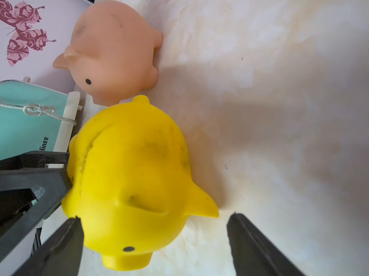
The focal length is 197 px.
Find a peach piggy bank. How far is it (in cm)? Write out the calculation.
Position in the image: (116, 47)
Edge pixels: (83, 91), (144, 19)
Span in the image = sqrt((144 - 83)^2 + (91 - 19)^2) = 94 px
Physical span: about 10.8 cm
Depth = focal length * physical span / span in the image = 197 * 10.8 / 94 = 22.6 cm
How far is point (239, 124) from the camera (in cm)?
15.8
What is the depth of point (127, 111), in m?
0.148
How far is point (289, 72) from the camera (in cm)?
13.7
